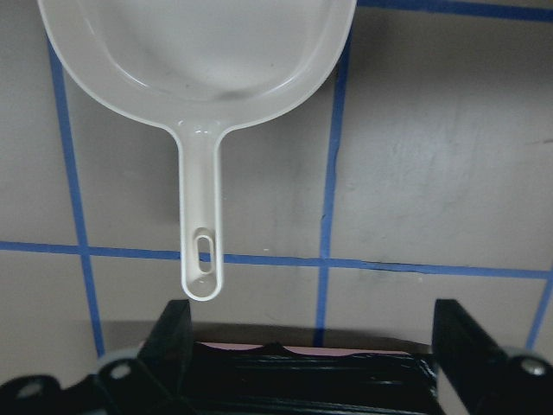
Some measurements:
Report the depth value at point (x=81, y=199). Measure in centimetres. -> The depth is 37.7 centimetres.
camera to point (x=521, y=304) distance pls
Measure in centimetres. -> The depth is 42.8 centimetres.
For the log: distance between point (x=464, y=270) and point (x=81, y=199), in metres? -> They're about 0.381 metres apart.
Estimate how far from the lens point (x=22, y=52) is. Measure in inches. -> 13.0 inches.
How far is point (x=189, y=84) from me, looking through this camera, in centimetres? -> It's about 33.7 centimetres away.
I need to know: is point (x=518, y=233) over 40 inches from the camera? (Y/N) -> N
